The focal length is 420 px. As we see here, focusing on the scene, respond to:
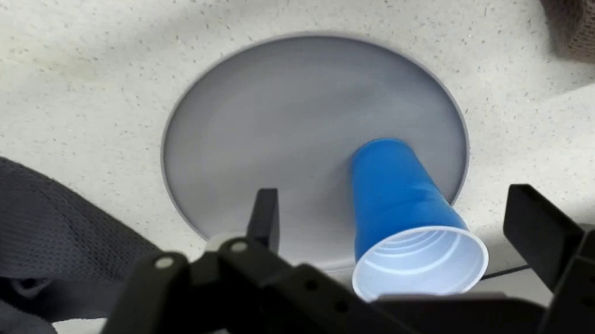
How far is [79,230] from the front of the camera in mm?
400

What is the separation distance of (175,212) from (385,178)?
21.7 cm

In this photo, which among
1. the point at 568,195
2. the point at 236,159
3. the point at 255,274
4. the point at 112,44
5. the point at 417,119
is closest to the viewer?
the point at 255,274

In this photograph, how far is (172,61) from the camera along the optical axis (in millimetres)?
321

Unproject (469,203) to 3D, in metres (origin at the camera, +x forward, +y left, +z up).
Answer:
(0.413, -0.170, -0.036)

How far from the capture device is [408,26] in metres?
0.301

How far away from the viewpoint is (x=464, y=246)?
307mm

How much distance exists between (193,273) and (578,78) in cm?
34.4

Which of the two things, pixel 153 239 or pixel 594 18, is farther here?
pixel 153 239

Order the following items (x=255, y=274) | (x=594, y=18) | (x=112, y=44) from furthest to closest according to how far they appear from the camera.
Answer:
1. (x=112, y=44)
2. (x=594, y=18)
3. (x=255, y=274)

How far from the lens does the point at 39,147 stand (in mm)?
372

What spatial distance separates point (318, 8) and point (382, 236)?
16.3cm

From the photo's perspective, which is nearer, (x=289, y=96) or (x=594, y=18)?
(x=594, y=18)

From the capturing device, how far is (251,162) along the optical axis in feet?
1.238

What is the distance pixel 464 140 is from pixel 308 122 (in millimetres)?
130

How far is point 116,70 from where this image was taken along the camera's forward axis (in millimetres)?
326

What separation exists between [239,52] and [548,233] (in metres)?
0.245

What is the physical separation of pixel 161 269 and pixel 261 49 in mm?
232

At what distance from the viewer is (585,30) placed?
0.264 metres

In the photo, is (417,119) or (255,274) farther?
(417,119)

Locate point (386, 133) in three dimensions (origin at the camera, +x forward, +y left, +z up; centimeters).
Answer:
(35.7, -7.6, 2.9)

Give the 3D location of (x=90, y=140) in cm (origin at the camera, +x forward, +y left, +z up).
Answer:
(36.7, 17.7, 2.3)

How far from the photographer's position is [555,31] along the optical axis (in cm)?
29.7
